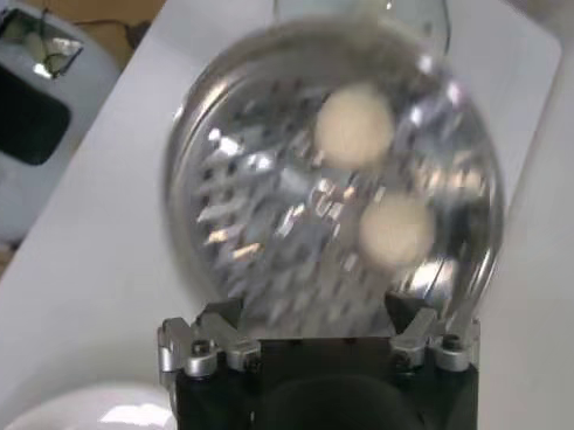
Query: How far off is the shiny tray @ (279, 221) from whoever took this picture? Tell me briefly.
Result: That's 37.7 cm.
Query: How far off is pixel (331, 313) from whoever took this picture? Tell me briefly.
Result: That's 37.0 cm.
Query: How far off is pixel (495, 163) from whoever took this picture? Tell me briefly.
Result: That's 34.1 cm.
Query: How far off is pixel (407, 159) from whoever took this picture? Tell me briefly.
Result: That's 40.3 cm.
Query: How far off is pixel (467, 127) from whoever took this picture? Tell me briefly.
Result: That's 35.6 cm.
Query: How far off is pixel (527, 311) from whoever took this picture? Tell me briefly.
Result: That's 57.6 cm.
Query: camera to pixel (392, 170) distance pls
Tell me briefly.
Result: 39.9 cm, roughly.
